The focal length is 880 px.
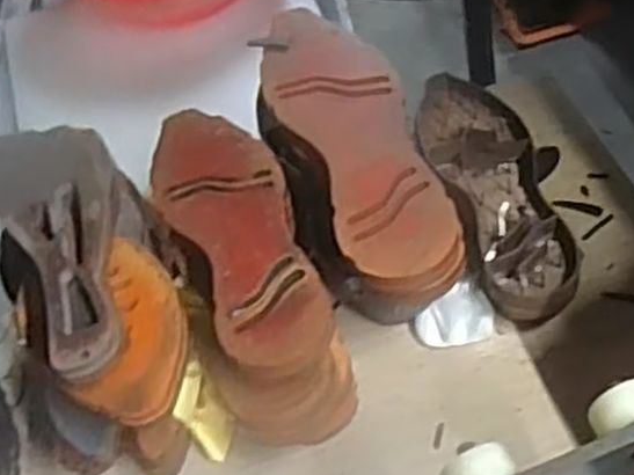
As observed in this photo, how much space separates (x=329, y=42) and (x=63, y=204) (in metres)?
0.28

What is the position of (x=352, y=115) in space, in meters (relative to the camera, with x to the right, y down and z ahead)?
(0.033, -0.105, 0.763)

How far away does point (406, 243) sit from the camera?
662mm

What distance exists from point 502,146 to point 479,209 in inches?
3.01

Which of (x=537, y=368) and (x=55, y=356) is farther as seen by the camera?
(x=537, y=368)

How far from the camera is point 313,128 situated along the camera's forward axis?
30.12 inches

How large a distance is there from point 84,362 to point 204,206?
18.7 cm

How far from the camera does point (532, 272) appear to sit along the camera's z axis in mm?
740

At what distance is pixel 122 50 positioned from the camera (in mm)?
1566

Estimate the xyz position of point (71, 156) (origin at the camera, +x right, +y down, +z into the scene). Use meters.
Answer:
(-0.174, -0.060, 0.697)

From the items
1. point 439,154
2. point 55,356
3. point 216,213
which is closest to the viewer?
point 55,356

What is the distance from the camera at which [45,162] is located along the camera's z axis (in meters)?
0.69

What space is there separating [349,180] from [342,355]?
14.5 cm

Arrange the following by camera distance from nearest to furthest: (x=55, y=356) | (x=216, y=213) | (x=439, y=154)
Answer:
(x=55, y=356) → (x=216, y=213) → (x=439, y=154)

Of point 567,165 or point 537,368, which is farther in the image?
point 567,165

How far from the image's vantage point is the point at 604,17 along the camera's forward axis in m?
2.02

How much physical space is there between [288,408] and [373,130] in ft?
0.78

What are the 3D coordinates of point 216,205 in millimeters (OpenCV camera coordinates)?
(-76, -26, 736)

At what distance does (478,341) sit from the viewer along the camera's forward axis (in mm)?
767

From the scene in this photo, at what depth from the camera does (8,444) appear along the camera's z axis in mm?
764

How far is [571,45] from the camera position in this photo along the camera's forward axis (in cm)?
195.0

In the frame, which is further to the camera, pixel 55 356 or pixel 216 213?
pixel 216 213

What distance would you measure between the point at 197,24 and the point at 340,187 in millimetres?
909
